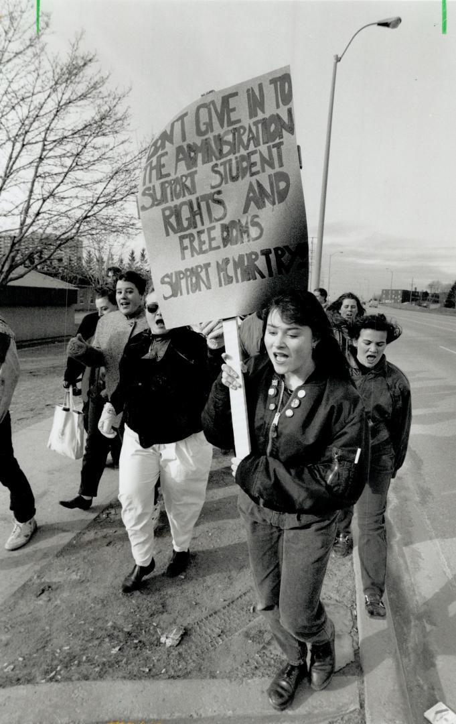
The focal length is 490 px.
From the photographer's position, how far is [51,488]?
438 cm

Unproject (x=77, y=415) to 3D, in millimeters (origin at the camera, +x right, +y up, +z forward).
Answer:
(-1193, -427, 3863)

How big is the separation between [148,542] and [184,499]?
32 centimetres

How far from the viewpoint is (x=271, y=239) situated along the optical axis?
6.64 ft

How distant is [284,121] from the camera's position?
6.41 ft

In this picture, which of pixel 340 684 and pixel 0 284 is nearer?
pixel 340 684

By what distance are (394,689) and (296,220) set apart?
2070 millimetres

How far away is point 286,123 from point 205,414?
1.25 m

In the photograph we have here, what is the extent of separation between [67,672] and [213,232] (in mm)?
2144

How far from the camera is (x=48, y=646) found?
2473 mm

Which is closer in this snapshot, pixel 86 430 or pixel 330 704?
pixel 330 704

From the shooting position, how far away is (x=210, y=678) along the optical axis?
7.43ft

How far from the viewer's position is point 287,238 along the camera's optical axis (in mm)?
2020

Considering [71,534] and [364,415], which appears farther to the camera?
[71,534]

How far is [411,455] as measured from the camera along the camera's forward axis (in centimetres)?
573

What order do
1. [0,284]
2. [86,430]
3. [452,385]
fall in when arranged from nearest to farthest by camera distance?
[86,430]
[452,385]
[0,284]

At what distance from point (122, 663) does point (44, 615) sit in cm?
61

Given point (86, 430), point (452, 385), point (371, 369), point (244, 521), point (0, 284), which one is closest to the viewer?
point (244, 521)

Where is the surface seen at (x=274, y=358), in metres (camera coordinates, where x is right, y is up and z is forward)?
(0.18, 0.01, 1.95)

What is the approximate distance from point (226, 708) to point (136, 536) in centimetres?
106

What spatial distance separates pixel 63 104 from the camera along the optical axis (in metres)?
10.7

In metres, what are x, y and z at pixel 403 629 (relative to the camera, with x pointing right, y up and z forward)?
(0.97, -1.48, 2.70)

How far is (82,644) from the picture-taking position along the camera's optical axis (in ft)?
8.14
